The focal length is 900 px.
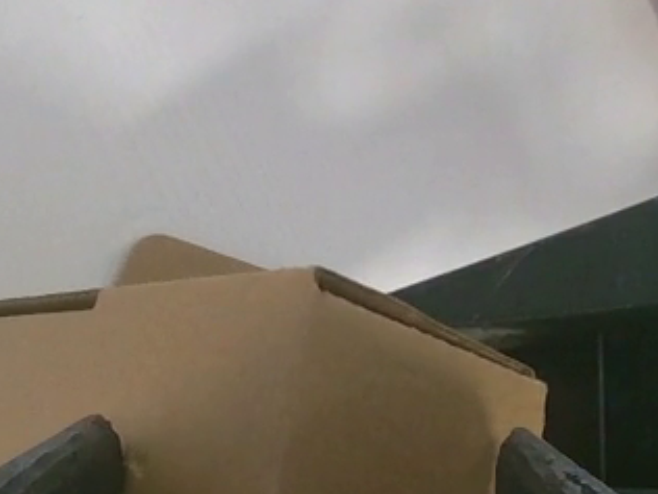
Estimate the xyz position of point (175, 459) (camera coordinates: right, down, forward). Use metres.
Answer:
(-0.023, 0.032, 0.133)

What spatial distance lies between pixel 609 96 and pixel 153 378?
0.357 meters

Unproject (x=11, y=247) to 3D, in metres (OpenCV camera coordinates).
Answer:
(-0.100, 0.000, 0.287)

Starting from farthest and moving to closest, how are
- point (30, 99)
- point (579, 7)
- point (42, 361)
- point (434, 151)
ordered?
point (579, 7) → point (434, 151) → point (30, 99) → point (42, 361)

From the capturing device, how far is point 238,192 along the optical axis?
1.089 feet

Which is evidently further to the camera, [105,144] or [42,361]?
[105,144]

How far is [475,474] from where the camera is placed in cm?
14.2

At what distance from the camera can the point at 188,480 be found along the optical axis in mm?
130

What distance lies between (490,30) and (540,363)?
0.778 feet

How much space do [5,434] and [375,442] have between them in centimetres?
8.1

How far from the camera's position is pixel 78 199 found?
300mm

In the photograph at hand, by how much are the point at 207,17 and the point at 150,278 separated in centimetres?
9.9

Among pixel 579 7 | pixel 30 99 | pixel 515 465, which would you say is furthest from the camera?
pixel 579 7

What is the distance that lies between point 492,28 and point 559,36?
0.042m

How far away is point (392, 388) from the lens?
132 millimetres

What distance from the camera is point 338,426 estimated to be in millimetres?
126

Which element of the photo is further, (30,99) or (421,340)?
(30,99)

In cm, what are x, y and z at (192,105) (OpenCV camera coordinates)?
(-4.8, -5.0, 32.7)

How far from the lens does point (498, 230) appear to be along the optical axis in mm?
395

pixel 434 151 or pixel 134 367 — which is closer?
pixel 134 367

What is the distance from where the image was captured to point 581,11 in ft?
1.454

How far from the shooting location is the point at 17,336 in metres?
0.180
